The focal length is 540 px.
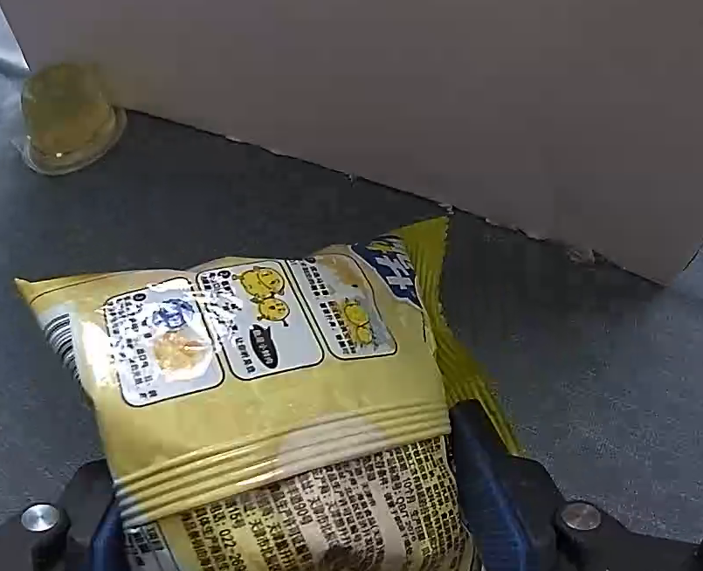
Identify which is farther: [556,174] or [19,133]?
[19,133]

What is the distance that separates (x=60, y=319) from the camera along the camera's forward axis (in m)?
0.09

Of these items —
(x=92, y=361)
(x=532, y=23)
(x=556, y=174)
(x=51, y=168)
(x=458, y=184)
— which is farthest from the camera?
(x=51, y=168)

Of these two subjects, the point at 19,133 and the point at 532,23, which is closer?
the point at 532,23

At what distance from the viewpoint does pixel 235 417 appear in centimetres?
8.6

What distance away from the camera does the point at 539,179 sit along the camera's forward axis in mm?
145

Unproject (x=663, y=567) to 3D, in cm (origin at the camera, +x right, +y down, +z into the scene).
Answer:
(5.1, 4.5, 6.7)

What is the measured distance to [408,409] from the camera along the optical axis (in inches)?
3.80

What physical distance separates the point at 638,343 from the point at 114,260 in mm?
168

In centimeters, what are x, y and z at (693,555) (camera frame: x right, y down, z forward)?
(5.8, 4.5, 6.8)

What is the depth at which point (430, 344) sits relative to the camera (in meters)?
0.11

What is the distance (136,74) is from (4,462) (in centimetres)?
14.3

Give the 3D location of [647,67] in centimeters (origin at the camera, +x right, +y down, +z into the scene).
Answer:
(6.7, -4.8, 10.0)

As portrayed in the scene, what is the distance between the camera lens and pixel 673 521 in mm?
118

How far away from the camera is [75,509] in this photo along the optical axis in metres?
0.08

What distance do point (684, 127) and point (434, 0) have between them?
67 mm

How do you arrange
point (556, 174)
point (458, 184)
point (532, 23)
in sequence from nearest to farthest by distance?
1. point (532, 23)
2. point (556, 174)
3. point (458, 184)

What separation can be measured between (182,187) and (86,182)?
41 millimetres

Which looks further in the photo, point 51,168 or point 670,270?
point 51,168

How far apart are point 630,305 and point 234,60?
146 millimetres

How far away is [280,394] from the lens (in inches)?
3.54

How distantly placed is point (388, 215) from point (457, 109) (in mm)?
45

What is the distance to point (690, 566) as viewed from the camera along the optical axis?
6.6 cm
